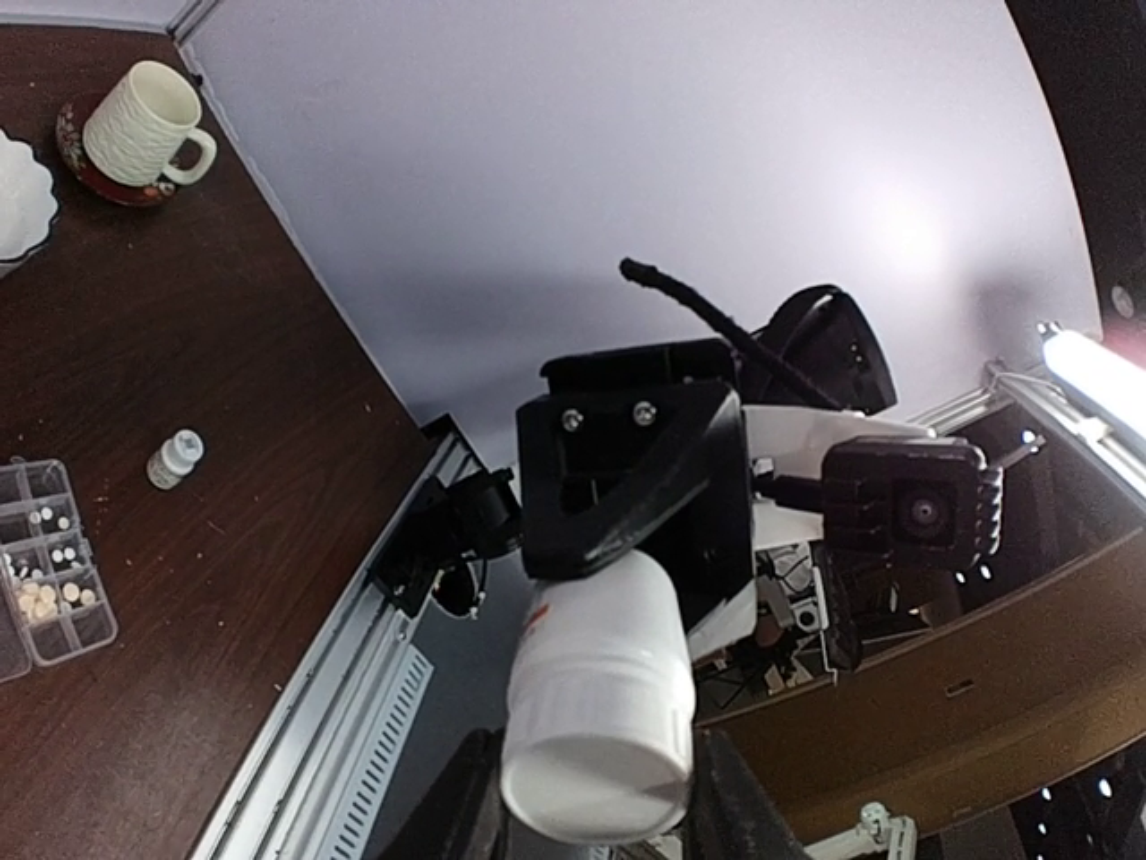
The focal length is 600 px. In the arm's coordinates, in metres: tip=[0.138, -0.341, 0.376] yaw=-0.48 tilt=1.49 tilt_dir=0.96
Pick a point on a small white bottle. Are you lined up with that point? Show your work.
Small white bottle: at (181, 452)
Going straight down, the gripper lands at: (54, 824)
Error right in the image ≈ -0.070 m, ignoring height (the point only appears right of the landing spot because of the viewpoint)
Error up in the image ≈ 0.254 m
Image right, in the arm's axes = (cos(yaw), sin(yaw)) = (cos(-0.48), sin(-0.48)) = (0.887, -0.462)
Image up, in the arm's axes = (-sin(yaw), cos(yaw)) = (0.462, 0.887)
Move = error right · image right + error up · image up = -0.070 · (0.887, -0.462) + 0.254 · (0.462, 0.887) = (0.055, 0.258) m
Target = tip + move = (0.138, -0.341) + (0.055, 0.258) = (0.193, -0.083) m
Distance to move = √(0.055² + 0.258²) = 0.264 m
Lined up (within 0.02 m)? 0.264 ≥ 0.02, so no
